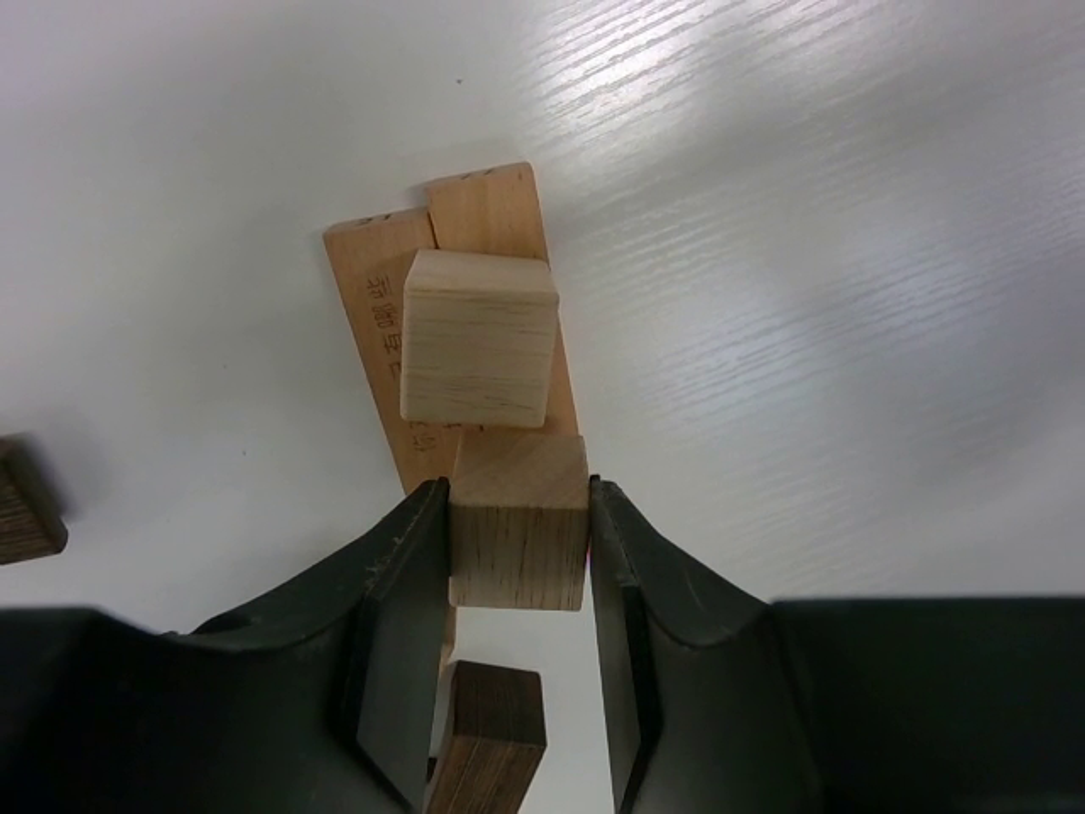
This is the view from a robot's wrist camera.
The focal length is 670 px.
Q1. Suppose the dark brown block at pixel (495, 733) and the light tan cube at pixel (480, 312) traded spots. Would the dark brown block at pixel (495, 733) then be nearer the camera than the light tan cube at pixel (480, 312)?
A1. Yes.

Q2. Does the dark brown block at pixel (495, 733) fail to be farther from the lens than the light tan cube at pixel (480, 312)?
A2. No.

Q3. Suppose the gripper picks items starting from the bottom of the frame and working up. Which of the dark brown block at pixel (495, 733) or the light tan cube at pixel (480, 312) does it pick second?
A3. The light tan cube.

